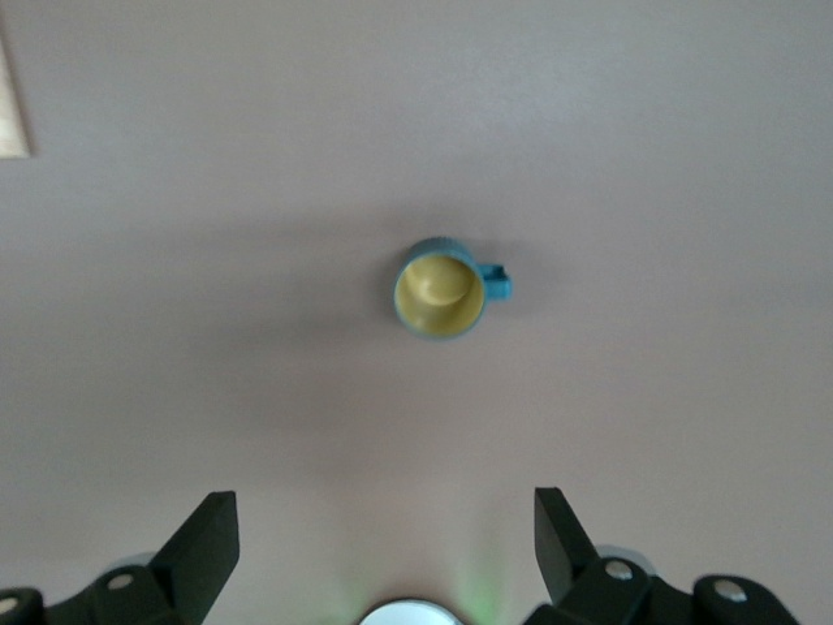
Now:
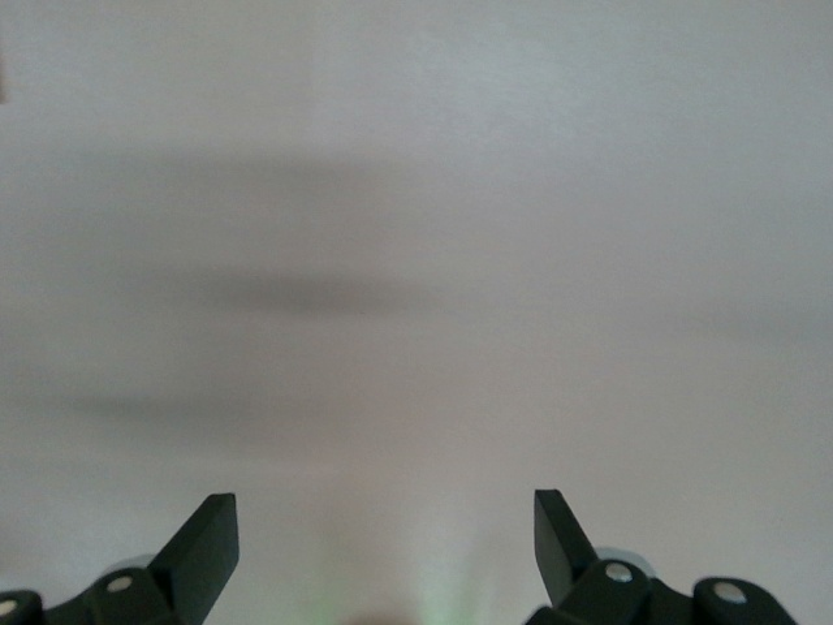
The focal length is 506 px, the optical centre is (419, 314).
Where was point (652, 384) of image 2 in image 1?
[626, 329]
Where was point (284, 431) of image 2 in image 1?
[293, 410]
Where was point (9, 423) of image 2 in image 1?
[68, 426]
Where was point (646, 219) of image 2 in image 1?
[586, 171]
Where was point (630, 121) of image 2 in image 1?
[553, 85]
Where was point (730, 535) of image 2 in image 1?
[739, 476]
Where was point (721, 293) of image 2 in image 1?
[675, 231]
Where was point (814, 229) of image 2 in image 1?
[754, 157]
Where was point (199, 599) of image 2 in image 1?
on the gripper
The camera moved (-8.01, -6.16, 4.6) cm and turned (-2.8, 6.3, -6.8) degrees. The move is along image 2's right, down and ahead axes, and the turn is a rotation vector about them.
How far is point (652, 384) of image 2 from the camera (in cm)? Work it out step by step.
Match in image 1: (626, 329)
Lens distortion: small
Without the rotation = (626, 329) rotated by (2.8, -6.3, 6.8) degrees = (562, 324)
Shift in x = 562 - 652 = -90 px
Pixels from centre = 562 - 419 = 143 px
Depth = (focal length · move right - pixels from centre · move ahead) / shift = (506 · (-8.01) - 143 · 4.6) / (-90) = (-4053.06 - 657.8) / (-90) = -4710.86 / (-90) = 52.3 cm
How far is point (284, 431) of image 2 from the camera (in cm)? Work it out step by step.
Match in image 1: (293, 410)
Lens distortion: small
Without the rotation = (293, 410) rotated by (2.8, -6.3, 6.8) degrees = (224, 368)
Shift in y = 368 - 431 = -63 px
Pixels from centre = 368 - 314 = 54 px
Depth = (focal length · move down - pixels from centre · move ahead) / shift = (506 · (-6.16) - 54 · 4.6) / (-63) = (-3116.96 - 248.4) / (-63) = -3365.36 / (-63) = 53.4 cm
